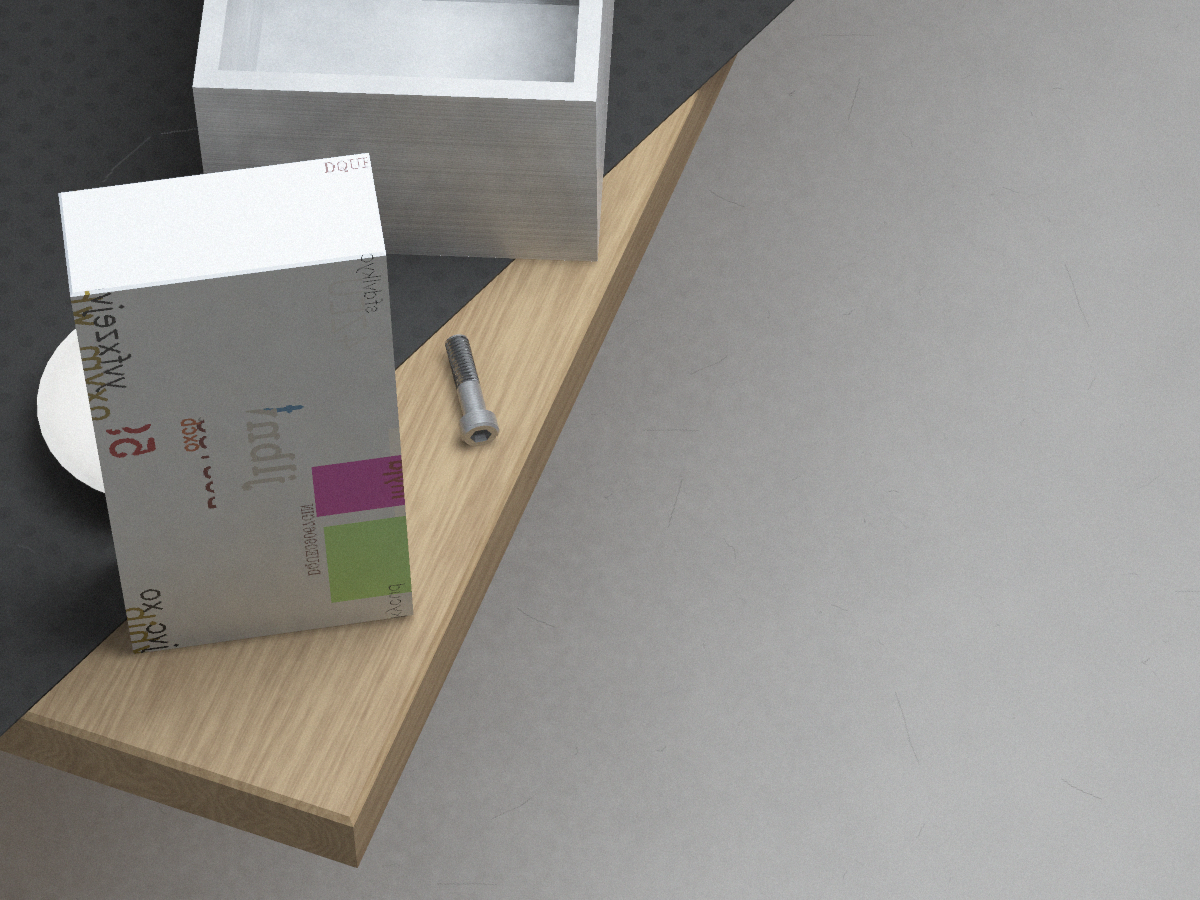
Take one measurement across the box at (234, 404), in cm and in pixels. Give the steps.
Actual size ≈ 8.7 cm
Endpoints: (93, 423), (395, 384)
Size in the image = √((395 − 93)² + (423 − 384)²) = 305 px
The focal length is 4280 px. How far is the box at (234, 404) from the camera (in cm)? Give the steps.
Depth = focal length × actual size ÷ size in the image = 4280 × 8.7 ÷ 305 = 122.1 cm
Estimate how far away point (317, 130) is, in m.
1.359
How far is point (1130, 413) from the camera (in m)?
2.131
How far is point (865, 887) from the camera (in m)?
1.978
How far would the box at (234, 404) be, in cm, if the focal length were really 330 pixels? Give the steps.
Depth = focal length × actual size ÷ size in the image = 330 × 8.7 ÷ 305 = 9.4 cm
